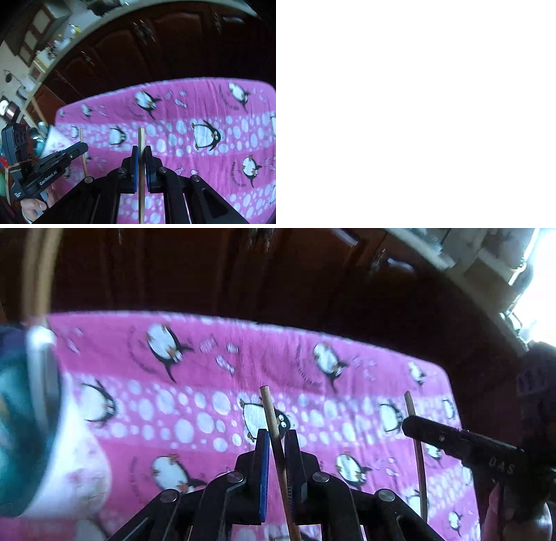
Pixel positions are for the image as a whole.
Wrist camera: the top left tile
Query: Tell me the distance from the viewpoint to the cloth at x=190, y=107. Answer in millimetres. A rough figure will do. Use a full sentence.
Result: Relative to the camera, the cloth at x=190, y=107 sits at a depth of 173 millimeters.
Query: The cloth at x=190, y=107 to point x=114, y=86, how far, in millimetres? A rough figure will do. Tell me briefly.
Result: Straight-line distance, the cloth at x=190, y=107 to point x=114, y=86: 755 millimeters.
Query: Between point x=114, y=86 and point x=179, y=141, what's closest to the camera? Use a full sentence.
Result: For point x=114, y=86 versus point x=179, y=141, closer to the camera is point x=179, y=141.
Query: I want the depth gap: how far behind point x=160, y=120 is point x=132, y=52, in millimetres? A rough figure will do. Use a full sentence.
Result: Point x=132, y=52 sits deeper in the scene than point x=160, y=120, by 333 millimeters.
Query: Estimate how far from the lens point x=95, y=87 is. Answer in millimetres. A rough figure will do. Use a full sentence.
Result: Looking through the camera, point x=95, y=87 is about 844 millimeters away.
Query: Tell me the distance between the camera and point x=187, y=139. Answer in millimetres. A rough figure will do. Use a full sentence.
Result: From the lens, point x=187, y=139 is about 171 millimeters away.
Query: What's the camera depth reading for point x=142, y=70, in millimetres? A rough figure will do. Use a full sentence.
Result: From the lens, point x=142, y=70 is about 649 millimeters away.
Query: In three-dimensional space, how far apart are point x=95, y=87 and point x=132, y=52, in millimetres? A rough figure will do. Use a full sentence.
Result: The straight-line distance between point x=95, y=87 and point x=132, y=52 is 475 millimeters.
